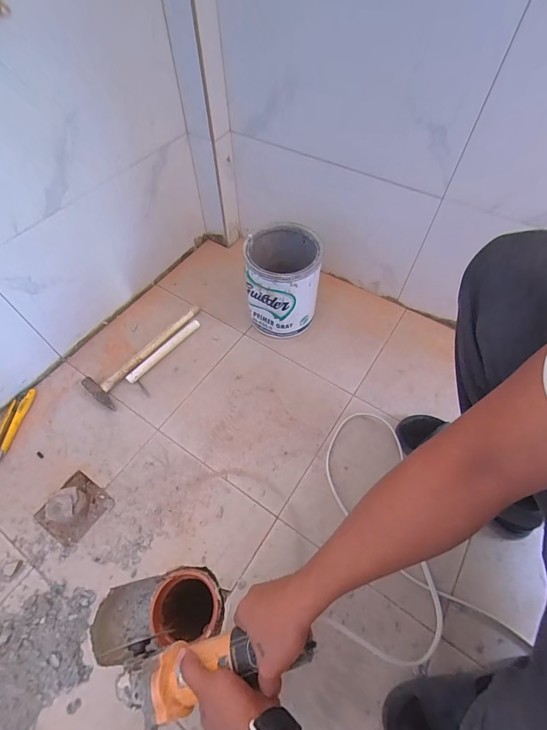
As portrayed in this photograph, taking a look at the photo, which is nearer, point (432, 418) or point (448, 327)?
point (432, 418)

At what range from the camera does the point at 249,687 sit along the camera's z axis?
38.5 cm

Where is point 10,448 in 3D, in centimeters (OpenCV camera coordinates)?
(-55.1, 17.6, 71.1)

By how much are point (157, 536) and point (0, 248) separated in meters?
0.585

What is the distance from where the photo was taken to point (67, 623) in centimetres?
54.5

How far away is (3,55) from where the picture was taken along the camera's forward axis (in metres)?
0.499

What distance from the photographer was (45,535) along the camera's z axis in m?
0.622

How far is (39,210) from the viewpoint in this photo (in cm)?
63.0

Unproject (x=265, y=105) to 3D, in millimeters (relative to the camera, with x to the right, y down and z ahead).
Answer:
(-19, -625, 818)

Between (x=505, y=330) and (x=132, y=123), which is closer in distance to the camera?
(x=505, y=330)

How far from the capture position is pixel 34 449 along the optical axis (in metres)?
0.707

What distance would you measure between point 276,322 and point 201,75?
572 mm

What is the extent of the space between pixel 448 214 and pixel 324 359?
386mm

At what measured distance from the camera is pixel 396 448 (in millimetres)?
682

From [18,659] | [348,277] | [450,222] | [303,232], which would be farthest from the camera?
[348,277]

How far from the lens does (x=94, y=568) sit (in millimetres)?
590

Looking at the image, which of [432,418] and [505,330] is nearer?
[505,330]

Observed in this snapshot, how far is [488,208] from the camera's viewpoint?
62.7 centimetres

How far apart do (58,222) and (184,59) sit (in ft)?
1.528

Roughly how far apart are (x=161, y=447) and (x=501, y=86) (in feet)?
2.606

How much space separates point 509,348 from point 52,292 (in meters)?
0.830

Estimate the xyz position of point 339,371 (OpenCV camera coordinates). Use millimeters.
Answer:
(155, 15, 794)

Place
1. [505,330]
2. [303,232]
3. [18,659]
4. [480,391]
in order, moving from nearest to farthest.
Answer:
1. [505,330]
2. [480,391]
3. [18,659]
4. [303,232]
